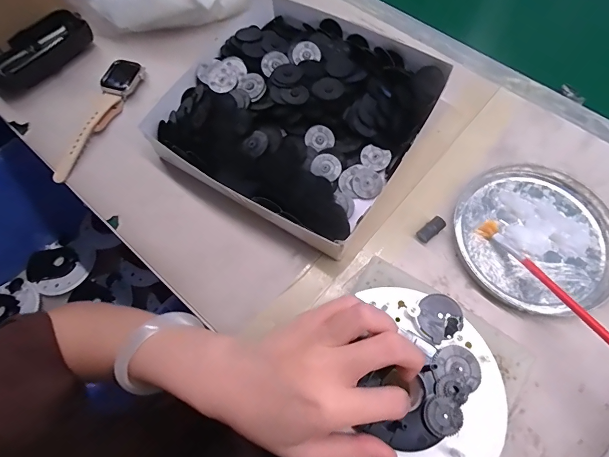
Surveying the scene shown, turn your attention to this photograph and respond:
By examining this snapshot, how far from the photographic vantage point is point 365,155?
324 millimetres

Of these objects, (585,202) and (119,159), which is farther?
(119,159)

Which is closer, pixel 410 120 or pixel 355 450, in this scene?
pixel 355 450

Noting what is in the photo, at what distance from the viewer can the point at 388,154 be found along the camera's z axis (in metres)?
0.322

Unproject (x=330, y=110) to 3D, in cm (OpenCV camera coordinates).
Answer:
(2.3, -10.6, 32.2)

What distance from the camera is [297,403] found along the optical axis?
0.176 metres

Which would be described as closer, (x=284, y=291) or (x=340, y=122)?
(x=284, y=291)

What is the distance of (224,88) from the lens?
0.326 m

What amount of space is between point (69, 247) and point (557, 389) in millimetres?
829

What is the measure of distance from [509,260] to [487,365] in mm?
104

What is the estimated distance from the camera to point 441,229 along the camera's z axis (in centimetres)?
29.9

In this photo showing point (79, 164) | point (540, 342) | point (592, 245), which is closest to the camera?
point (540, 342)

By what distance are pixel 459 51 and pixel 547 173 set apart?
16.4 cm

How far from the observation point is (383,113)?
31.9 centimetres

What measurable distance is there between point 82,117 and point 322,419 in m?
0.352

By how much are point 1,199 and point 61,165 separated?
0.398m

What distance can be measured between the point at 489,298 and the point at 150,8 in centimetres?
42.7

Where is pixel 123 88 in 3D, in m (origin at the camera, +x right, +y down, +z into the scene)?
(-0.188, -0.145, 0.368)

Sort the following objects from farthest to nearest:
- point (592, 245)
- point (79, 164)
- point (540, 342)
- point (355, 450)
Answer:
point (79, 164)
point (592, 245)
point (540, 342)
point (355, 450)

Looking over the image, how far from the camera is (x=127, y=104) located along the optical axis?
0.368 meters

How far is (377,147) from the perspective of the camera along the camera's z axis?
0.324m

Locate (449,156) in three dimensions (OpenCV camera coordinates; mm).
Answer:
(135, -67, 329)

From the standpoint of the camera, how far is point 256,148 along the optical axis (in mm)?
308
